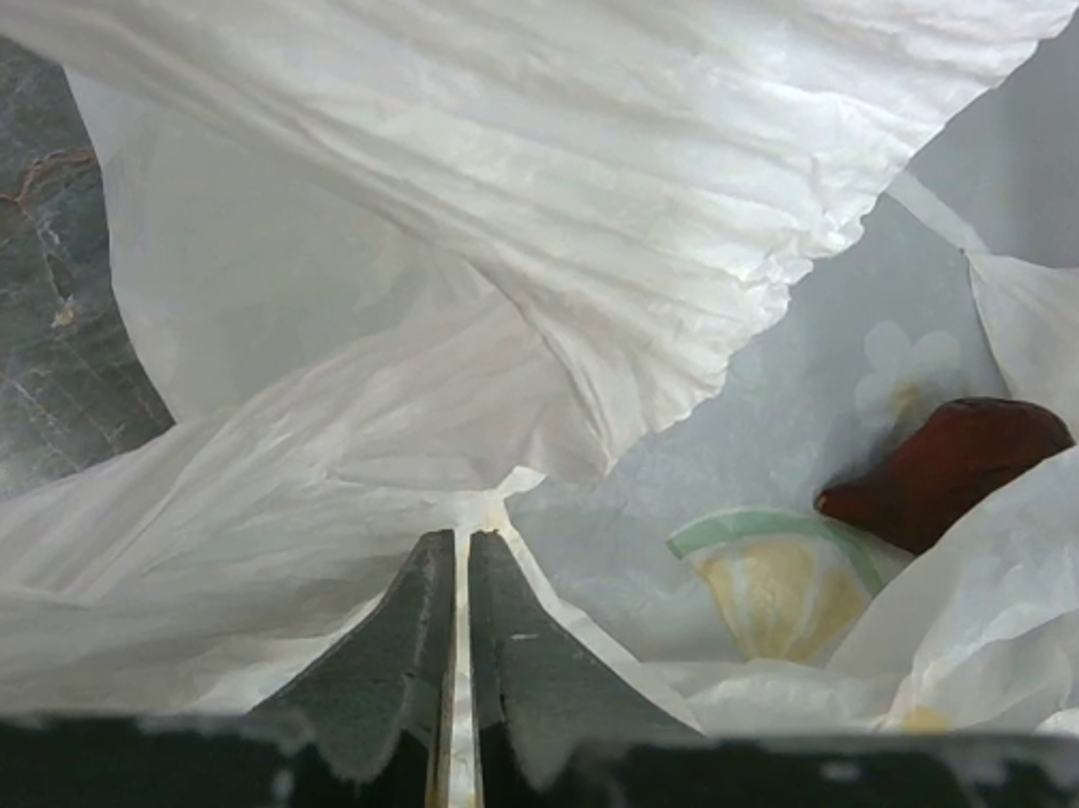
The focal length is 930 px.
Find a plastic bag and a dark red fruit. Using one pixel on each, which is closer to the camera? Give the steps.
Plastic bag: at (595, 116), depth ≈ 10.1 cm
Dark red fruit: at (985, 438), depth ≈ 24.9 cm
Depths: 10.1 < 24.9
Answer: plastic bag
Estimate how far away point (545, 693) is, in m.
0.09
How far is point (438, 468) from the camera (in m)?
0.17
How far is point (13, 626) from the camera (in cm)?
18.3
